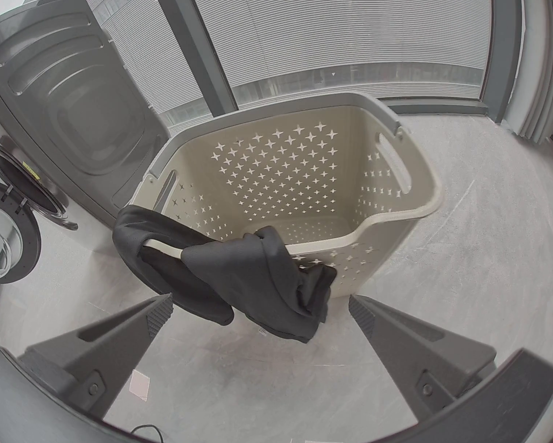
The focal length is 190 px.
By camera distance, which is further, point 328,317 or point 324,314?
point 328,317

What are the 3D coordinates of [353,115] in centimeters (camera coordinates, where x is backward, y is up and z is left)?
(-28.3, 17.5, -13.5)

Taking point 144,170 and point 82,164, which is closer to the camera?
point 82,164

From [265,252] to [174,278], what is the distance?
12.5cm

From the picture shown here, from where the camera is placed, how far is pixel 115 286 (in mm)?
565

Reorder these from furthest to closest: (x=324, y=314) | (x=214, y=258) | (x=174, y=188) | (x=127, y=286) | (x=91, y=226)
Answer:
(x=127, y=286) → (x=91, y=226) → (x=174, y=188) → (x=324, y=314) → (x=214, y=258)

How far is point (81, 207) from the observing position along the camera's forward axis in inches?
11.56

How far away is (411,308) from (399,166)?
339 mm

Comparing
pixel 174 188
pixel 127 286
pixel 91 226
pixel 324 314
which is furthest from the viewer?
pixel 127 286

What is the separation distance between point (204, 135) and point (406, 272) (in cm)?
55.6

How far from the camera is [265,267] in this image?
0.592 feet

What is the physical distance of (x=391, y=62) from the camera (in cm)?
62.5

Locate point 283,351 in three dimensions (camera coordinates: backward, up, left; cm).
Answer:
(-38.9, -29.5, -2.2)

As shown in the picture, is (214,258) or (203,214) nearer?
(214,258)

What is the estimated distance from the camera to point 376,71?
67.1cm

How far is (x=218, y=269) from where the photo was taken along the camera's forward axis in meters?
0.191

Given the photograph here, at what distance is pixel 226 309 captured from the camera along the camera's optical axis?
0.302 metres

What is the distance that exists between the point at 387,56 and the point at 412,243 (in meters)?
0.807

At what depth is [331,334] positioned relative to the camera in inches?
15.35

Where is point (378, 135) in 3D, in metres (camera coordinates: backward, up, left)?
(-0.254, 0.126, -0.157)

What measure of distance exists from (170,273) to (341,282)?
0.260m

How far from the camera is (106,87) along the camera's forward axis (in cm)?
29.7

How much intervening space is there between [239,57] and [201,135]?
24.83 inches
